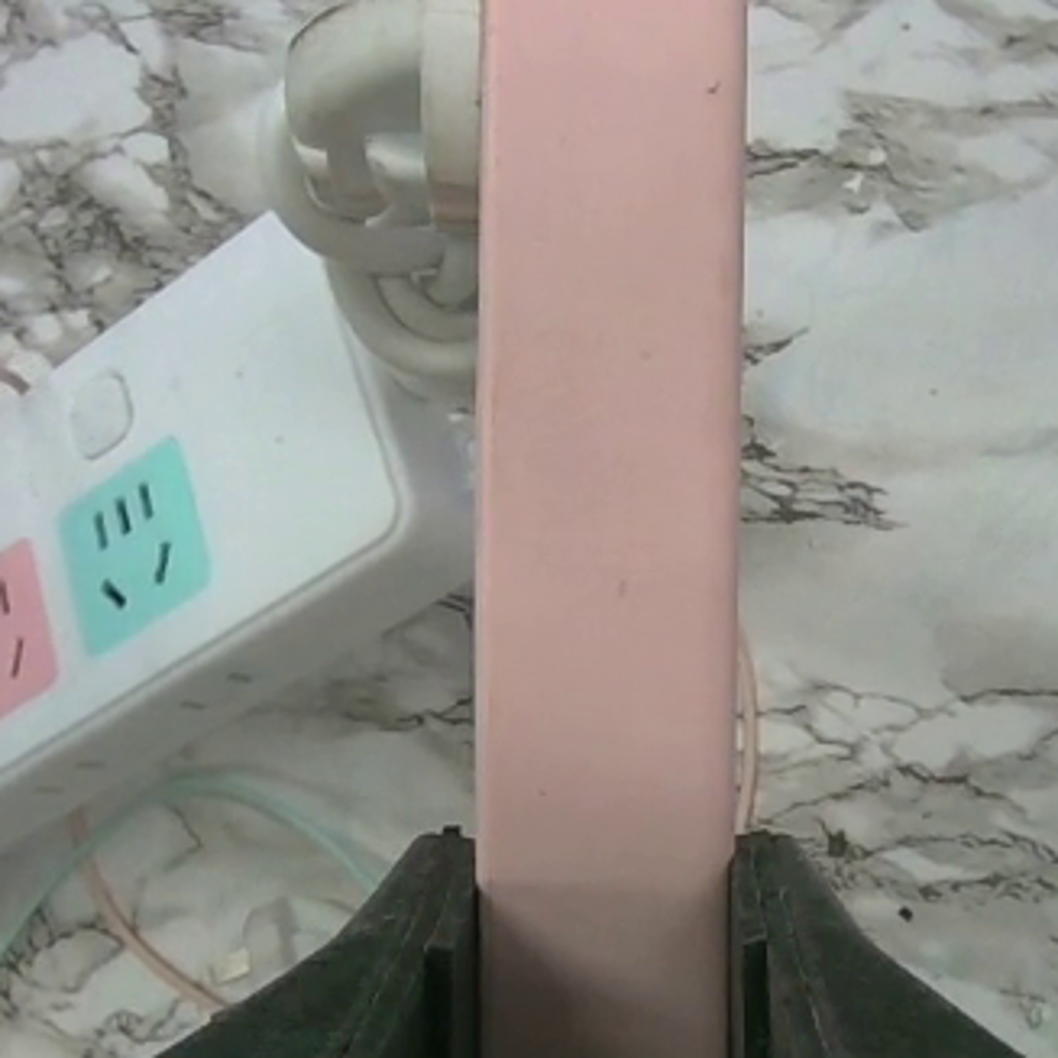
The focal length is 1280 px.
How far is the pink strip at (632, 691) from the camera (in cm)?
12.7
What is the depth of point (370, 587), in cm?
23.0
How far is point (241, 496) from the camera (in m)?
0.235
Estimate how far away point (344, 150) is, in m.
0.147
